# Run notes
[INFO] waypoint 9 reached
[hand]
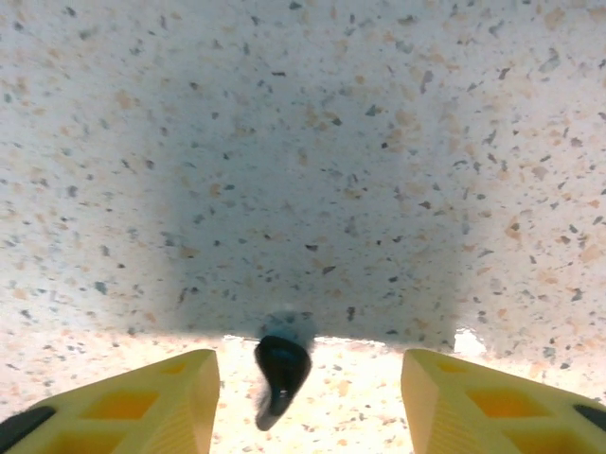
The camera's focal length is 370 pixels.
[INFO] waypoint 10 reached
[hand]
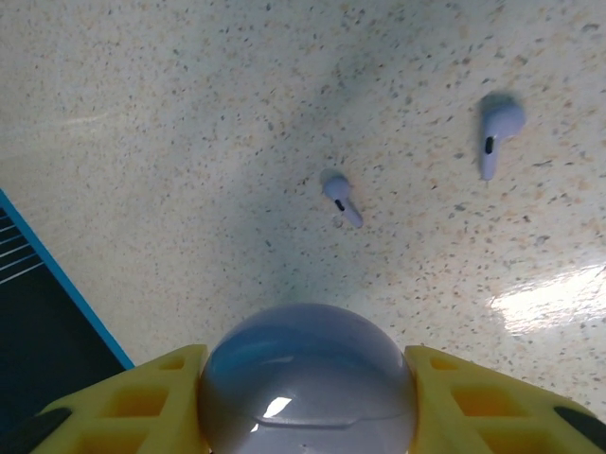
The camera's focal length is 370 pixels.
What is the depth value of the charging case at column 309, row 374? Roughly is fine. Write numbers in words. Seven centimetres
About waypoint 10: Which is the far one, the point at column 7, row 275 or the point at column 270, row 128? The point at column 7, row 275
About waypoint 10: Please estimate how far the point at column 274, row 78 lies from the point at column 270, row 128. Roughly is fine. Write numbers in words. Three centimetres
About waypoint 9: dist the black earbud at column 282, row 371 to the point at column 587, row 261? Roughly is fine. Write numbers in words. Eight centimetres
